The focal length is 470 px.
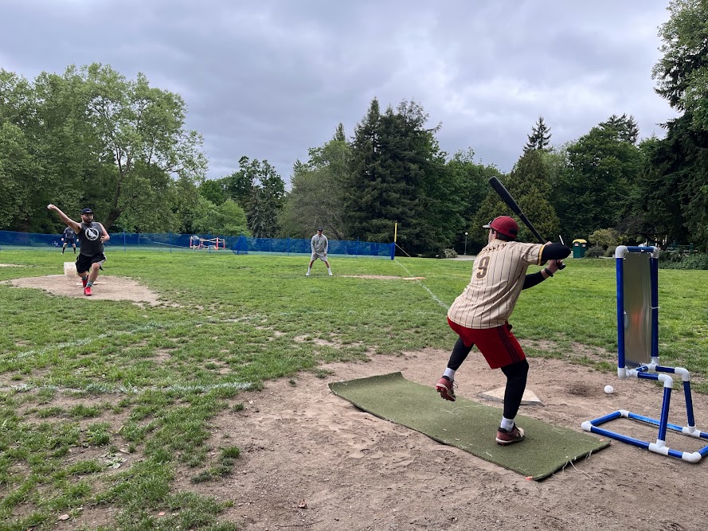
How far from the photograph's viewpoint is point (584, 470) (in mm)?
3396

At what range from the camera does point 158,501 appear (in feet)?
9.27

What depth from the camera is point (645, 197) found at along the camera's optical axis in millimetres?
34250

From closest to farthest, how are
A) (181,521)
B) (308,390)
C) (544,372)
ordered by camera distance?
(181,521) < (308,390) < (544,372)

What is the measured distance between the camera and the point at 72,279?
13.5 metres

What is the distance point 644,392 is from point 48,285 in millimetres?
13476

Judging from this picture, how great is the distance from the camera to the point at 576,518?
2760mm

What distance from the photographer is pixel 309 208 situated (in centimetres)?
5978

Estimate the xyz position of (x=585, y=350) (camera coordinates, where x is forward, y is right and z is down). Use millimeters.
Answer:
(7262, 3600, 1324)

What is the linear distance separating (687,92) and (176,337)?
33.6 m

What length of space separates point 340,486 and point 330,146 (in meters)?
64.7

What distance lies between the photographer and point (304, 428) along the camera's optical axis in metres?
4.04

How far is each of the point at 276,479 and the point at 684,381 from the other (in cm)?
338

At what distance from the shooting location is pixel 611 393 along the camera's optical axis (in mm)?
5328

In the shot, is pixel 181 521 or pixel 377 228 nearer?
pixel 181 521

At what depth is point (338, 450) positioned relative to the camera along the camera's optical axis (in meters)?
3.61

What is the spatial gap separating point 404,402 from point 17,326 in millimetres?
6401

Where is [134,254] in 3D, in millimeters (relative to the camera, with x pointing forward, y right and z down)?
(31781, -14890, -758)

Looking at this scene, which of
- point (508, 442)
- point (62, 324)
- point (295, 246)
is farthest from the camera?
point (295, 246)

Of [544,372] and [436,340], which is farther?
[436,340]

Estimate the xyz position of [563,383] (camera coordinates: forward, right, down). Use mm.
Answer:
(5695, 2552, 1436)

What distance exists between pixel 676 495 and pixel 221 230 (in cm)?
6869

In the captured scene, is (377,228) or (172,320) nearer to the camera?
(172,320)
